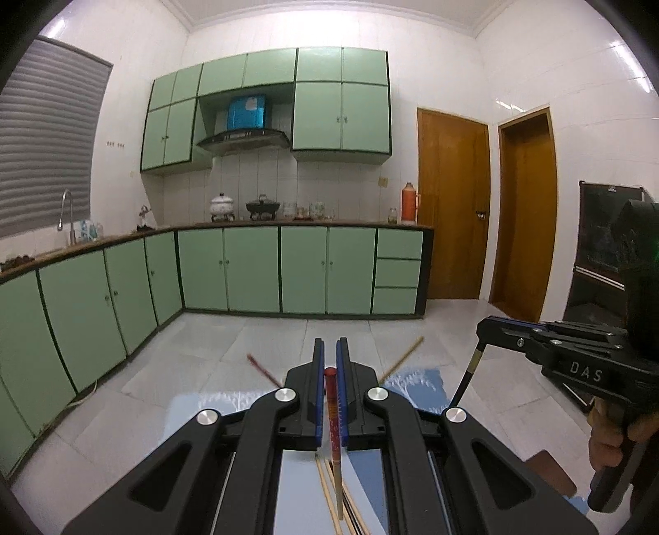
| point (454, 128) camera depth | 2097 millimeters |
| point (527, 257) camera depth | 1966 millimeters |
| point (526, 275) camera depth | 1978 millimeters |
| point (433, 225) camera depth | 2403 millimeters |
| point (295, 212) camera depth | 1974 millimeters |
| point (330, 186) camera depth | 2303 millimeters |
